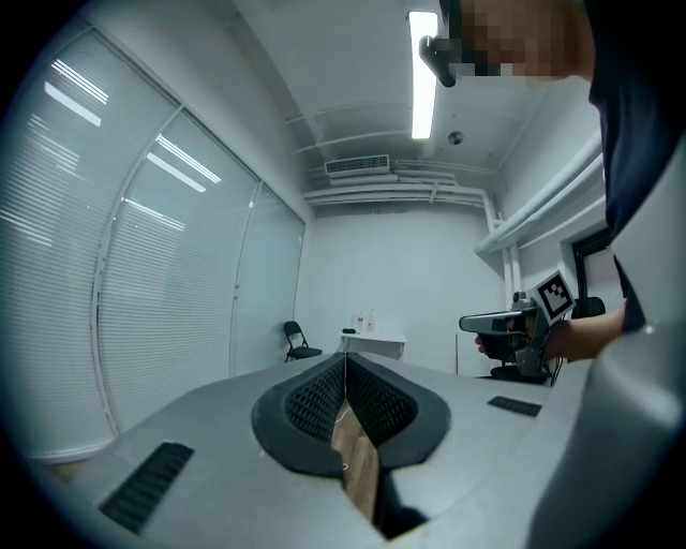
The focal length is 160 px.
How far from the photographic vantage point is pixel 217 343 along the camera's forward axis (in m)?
1.178

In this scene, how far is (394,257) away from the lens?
8.202 ft

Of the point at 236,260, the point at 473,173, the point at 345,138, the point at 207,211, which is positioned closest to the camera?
the point at 207,211

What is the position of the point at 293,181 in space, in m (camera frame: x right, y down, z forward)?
(-0.784, -1.418, 2.260)

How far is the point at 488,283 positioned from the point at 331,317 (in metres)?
2.588

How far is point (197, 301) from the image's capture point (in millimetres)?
1033

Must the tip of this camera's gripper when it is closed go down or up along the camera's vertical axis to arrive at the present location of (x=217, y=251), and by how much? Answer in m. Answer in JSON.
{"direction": "up", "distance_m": 0.243}

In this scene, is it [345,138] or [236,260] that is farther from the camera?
[345,138]

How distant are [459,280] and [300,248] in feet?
8.527

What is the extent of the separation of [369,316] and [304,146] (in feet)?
10.131

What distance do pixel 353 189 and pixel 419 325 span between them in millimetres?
2302

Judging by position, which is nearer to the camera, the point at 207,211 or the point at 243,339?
the point at 207,211

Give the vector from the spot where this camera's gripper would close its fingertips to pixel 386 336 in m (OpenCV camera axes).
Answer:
(0.543, 0.765, 1.859)

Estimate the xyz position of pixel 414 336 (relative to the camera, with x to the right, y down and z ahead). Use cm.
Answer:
(104.7, 94.2, 219.8)

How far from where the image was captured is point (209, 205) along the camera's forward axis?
108.7cm

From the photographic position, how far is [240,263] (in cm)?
148.3

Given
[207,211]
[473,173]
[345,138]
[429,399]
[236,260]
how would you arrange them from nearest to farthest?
1. [429,399]
2. [207,211]
3. [236,260]
4. [345,138]
5. [473,173]

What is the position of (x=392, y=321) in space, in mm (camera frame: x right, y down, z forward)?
(737, 726, 2314)

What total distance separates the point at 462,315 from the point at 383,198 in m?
2.206

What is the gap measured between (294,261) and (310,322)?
40.72 inches

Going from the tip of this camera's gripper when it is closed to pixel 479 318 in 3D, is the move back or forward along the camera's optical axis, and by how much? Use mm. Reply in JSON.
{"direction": "forward", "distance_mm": 98}

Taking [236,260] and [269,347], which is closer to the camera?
[236,260]

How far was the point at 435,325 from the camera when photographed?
2155 mm

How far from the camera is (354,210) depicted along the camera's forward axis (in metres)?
2.854

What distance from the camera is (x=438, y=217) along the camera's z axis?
246.4cm

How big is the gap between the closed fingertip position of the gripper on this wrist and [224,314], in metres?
1.662

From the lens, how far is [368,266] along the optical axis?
256.9 centimetres
